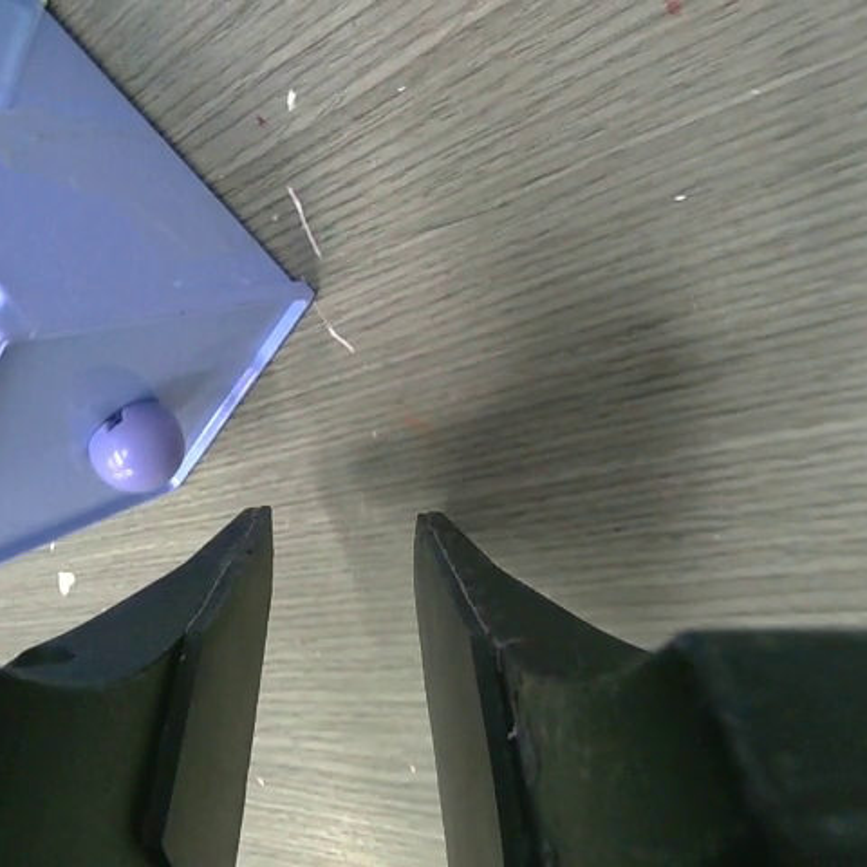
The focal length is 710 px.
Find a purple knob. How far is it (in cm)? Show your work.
Location: (138, 447)
Edge pixels: (96, 470), (179, 429)
Span in the image = √((179 - 96)² + (470 - 429)²) = 93 px
True span ≈ 1.8 cm
Depth = focal length · true span / span in the image = 710 · 1.8 / 93 = 13.7 cm
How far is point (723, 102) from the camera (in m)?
0.11
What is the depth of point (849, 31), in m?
0.10
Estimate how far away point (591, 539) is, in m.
0.14
